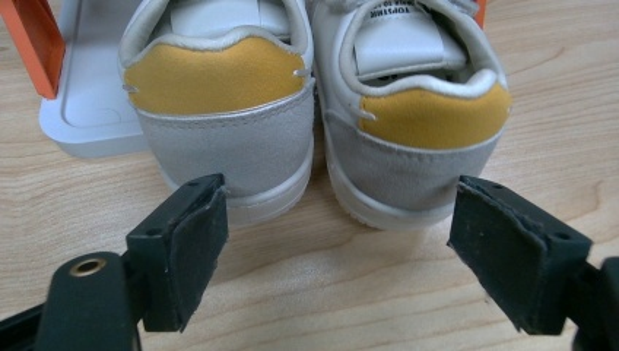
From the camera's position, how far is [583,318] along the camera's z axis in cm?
6.0

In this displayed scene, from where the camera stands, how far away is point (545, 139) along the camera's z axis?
175mm

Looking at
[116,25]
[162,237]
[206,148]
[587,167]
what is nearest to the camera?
[162,237]

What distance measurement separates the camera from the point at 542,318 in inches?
2.59

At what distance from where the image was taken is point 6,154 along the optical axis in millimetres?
154

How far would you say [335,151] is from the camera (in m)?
0.10

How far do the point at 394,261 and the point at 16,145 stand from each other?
19.1 cm

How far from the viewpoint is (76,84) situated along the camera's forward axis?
167 millimetres

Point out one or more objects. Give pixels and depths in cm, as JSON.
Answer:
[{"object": "white base tray", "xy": [88, 110], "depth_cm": 15.9}]

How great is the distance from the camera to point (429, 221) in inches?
4.19

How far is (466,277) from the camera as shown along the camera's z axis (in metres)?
0.14

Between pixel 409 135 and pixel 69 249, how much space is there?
145 millimetres

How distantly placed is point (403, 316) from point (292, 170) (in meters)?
0.08

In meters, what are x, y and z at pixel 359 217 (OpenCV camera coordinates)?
(0.018, 0.015, 0.113)

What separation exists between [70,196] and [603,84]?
0.31 m

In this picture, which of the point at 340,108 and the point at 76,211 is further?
the point at 76,211

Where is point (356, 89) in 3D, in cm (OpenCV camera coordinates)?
(1.3, -2.3, 8.6)

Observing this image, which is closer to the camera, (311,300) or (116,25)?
(311,300)
